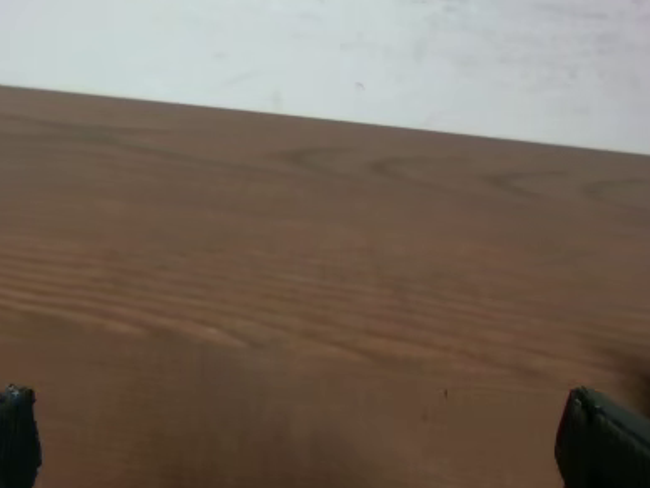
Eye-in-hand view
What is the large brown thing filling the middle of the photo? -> A wood-grain surface
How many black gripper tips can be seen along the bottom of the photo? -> Two
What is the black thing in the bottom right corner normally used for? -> It is a gripper finger, used for grasping and holding objects.
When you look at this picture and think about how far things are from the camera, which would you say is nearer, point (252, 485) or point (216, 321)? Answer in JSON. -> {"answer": "point (252, 485)"}
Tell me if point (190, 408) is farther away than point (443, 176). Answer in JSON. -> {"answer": false}
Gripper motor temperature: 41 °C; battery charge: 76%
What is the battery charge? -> 76%
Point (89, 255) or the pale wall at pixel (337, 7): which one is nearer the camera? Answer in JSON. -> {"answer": "point (89, 255)"}
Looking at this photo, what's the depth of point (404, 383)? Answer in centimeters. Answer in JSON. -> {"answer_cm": 32.0}
